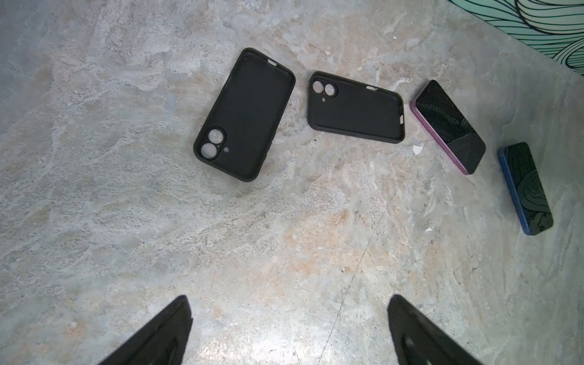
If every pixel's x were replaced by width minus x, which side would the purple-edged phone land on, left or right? Left.
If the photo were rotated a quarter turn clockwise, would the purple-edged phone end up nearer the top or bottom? Bottom.
